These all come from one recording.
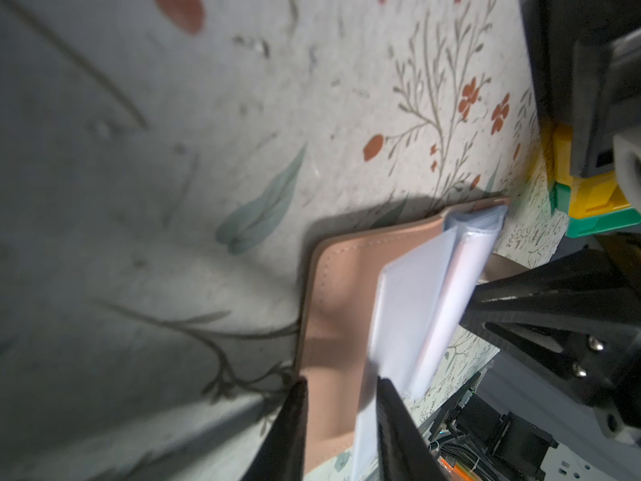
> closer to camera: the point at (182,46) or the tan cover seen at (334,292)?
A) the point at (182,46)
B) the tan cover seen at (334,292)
A) the point at (182,46)
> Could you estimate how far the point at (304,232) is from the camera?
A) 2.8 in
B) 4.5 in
A) 2.8 in
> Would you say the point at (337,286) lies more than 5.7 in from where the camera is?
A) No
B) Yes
A) No
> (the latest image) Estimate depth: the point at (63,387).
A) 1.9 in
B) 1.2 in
A) 1.9 in
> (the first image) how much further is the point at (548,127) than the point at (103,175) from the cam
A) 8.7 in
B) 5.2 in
B) 5.2 in
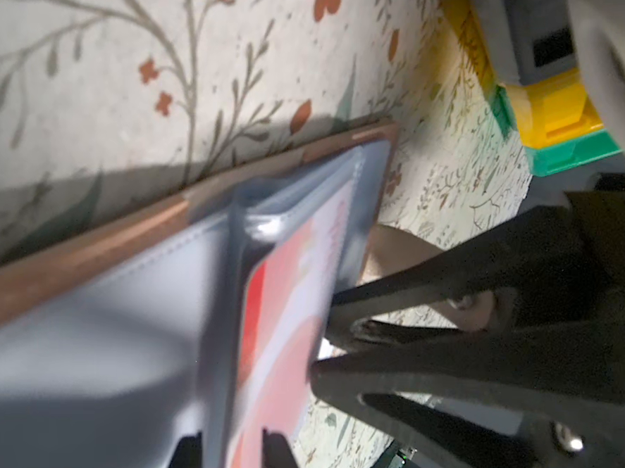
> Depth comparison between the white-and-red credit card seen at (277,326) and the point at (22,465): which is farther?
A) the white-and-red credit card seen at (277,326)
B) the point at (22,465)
A) the white-and-red credit card seen at (277,326)
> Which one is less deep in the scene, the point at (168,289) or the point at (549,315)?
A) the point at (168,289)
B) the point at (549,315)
A) the point at (168,289)
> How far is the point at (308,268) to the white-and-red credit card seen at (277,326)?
0.7 in
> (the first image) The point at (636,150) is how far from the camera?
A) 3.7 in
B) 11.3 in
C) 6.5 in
A) 3.7 in
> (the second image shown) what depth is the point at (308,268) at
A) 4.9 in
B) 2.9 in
A) 4.9 in
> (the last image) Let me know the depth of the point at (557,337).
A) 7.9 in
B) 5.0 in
B) 5.0 in
